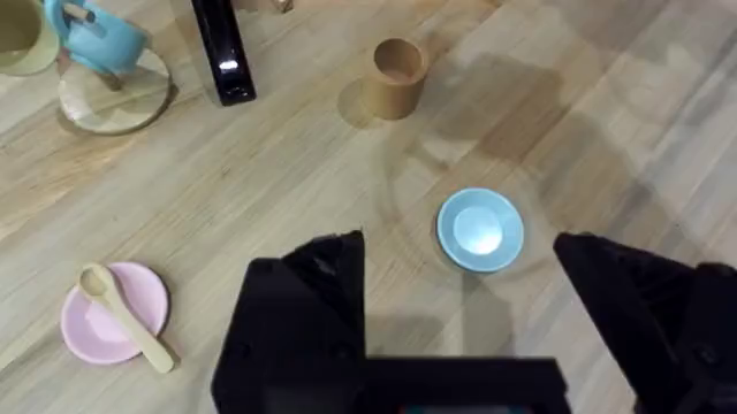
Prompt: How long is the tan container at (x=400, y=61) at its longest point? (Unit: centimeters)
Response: roughly 7.4 cm

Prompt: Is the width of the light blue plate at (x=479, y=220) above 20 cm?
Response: no

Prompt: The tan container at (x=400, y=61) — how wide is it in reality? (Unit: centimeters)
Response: roughly 5.1 cm

